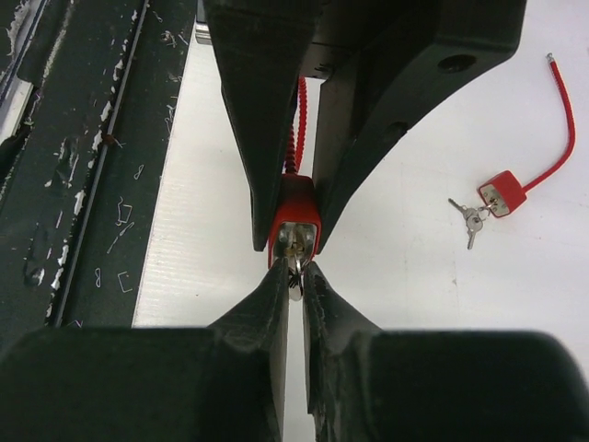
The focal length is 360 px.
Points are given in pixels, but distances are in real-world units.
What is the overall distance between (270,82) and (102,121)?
0.684ft

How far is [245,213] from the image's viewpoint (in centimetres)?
26.0

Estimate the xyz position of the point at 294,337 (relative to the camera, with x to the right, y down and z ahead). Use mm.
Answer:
(-2, 75, 242)

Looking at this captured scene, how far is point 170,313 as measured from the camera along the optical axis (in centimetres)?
22.4

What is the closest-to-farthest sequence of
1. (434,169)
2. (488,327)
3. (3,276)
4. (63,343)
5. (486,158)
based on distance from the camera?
(63,343) < (3,276) < (488,327) < (434,169) < (486,158)

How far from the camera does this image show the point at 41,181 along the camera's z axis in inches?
8.84

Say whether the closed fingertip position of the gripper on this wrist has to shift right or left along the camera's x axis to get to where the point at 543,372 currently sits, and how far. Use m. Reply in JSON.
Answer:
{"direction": "right", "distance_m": 0.023}

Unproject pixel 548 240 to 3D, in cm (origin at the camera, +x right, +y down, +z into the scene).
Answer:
(24.1, 1.5, 34.2)

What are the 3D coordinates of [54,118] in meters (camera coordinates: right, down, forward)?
(-0.163, -0.072, 0.239)

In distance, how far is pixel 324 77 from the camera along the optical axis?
147 mm

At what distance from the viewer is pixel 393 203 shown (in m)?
0.30

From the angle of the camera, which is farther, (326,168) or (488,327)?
(488,327)

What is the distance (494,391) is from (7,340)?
0.24m

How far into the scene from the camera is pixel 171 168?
254 mm

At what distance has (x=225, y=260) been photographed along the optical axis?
0.803 feet

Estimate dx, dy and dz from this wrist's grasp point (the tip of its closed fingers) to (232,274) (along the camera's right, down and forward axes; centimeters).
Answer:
(-4.3, 1.5, 9.4)

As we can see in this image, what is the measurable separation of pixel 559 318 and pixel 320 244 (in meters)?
0.28

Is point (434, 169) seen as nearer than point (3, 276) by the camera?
No

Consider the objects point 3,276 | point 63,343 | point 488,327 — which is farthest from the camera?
point 488,327

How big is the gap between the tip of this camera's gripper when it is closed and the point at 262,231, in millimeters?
21

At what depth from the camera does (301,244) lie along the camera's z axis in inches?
5.84

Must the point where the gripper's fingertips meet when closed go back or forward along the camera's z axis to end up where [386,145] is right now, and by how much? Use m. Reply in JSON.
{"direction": "back", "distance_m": 0.033}

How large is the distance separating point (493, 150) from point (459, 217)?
9.6 cm

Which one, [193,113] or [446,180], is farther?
[446,180]

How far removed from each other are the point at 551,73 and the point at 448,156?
227 mm

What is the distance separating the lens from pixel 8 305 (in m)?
0.20

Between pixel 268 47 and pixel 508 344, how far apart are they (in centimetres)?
7.0
